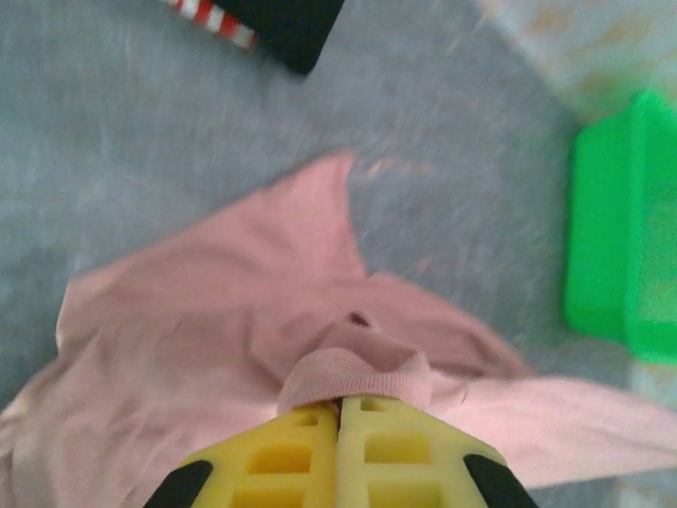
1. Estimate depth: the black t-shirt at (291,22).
30 centimeters.
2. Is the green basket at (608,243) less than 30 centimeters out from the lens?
No.
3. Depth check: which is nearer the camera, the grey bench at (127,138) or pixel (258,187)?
The grey bench at (127,138).
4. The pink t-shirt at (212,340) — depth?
30 centimeters.
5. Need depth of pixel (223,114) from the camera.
32 centimeters.
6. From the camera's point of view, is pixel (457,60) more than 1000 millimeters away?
No.
